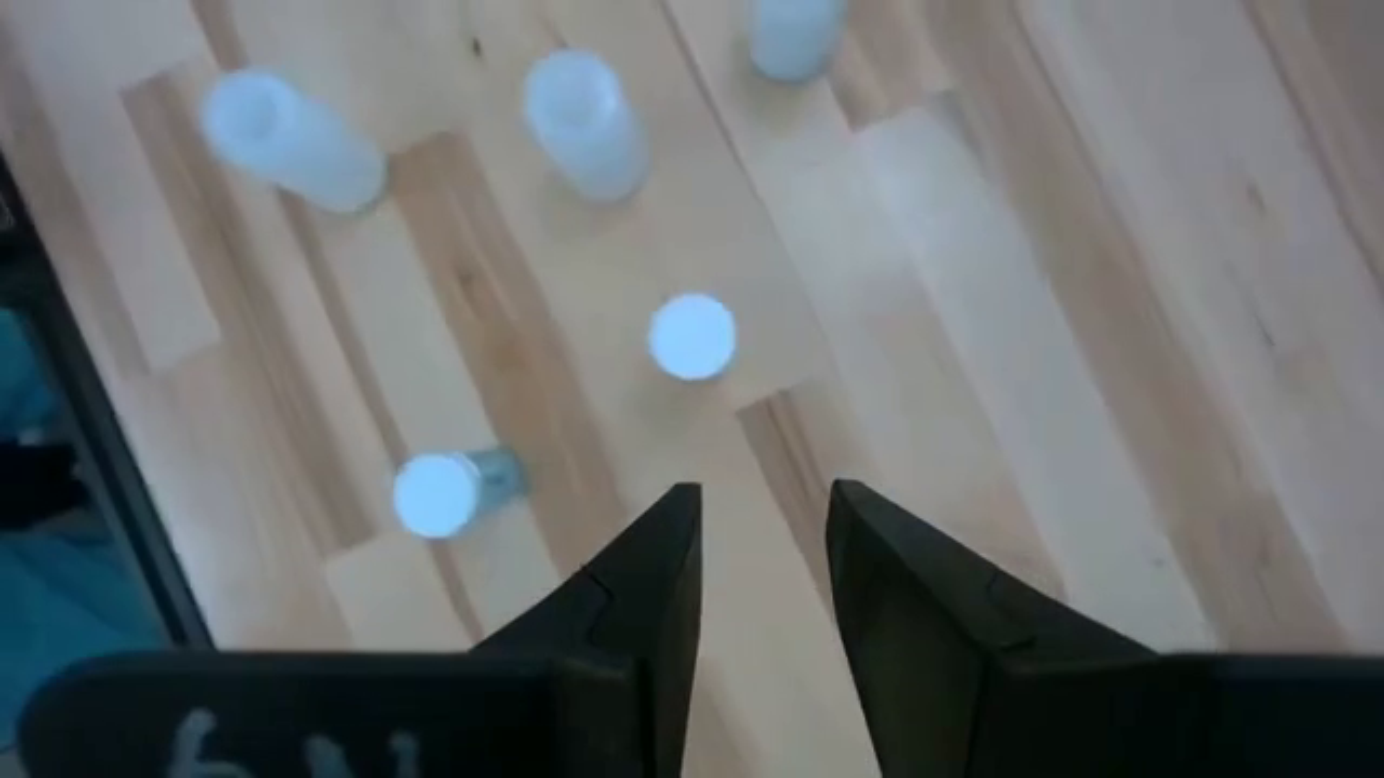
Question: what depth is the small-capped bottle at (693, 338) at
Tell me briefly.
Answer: From the lens, the small-capped bottle at (693, 338) is about 21.5 centimeters away.

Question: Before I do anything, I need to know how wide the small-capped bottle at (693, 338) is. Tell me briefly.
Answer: The span of the small-capped bottle at (693, 338) from edge to edge is 2.7 centimeters.

